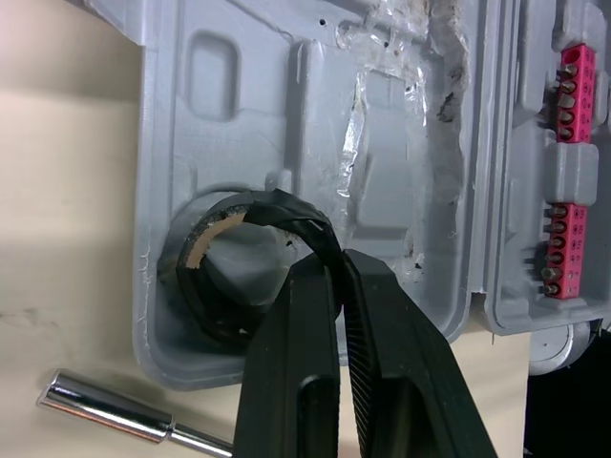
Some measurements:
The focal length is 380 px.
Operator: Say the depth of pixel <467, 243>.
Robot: Roughly 14.4 cm from the viewpoint.
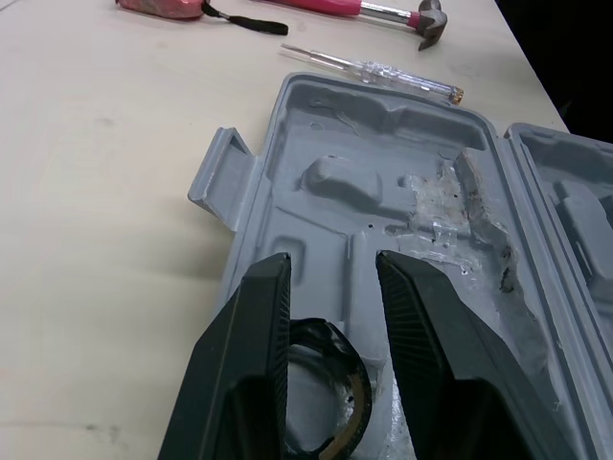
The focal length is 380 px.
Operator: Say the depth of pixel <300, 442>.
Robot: Roughly 10.5 cm from the viewpoint.
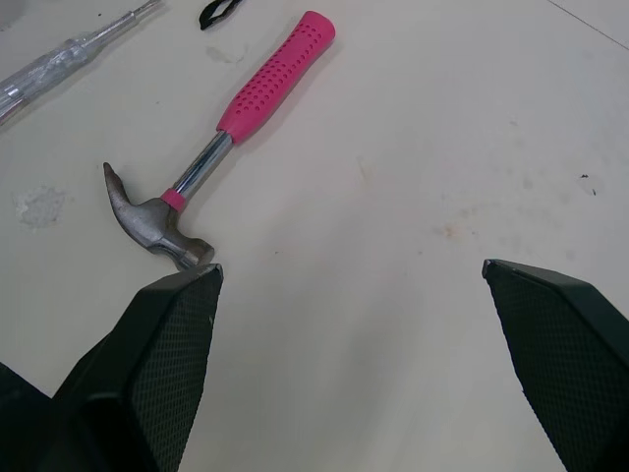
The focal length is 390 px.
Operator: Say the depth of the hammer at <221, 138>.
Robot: Roughly 21.8 cm from the viewpoint.
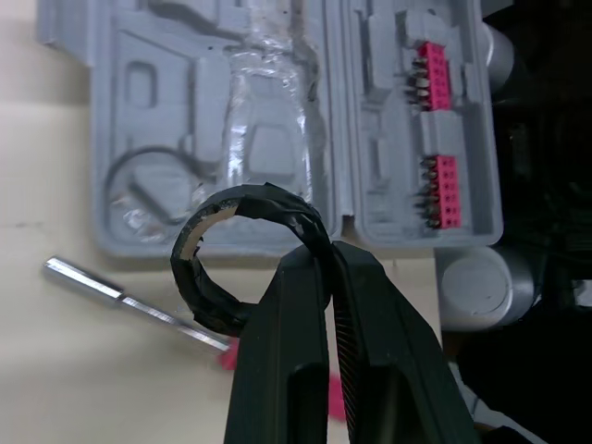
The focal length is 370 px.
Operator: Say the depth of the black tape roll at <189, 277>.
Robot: Roughly 8.9 cm from the viewpoint.
